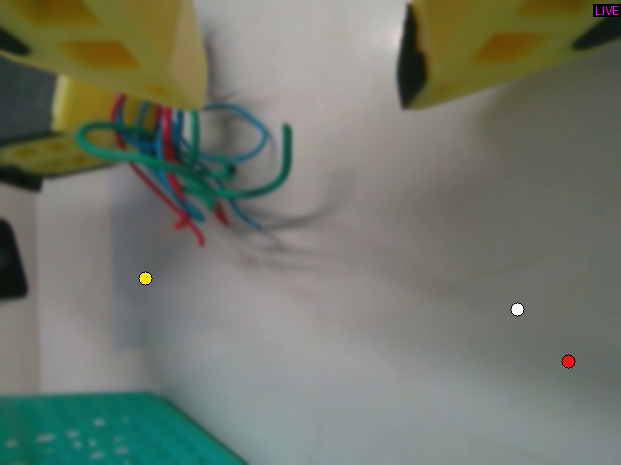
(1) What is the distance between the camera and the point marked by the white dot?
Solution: Estimated at 3.7 inches.
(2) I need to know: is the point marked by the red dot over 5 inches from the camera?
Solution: no
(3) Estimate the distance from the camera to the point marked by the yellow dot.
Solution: 10.5 inches, roughly.
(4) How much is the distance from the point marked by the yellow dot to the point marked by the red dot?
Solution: 9.8 inches or so.
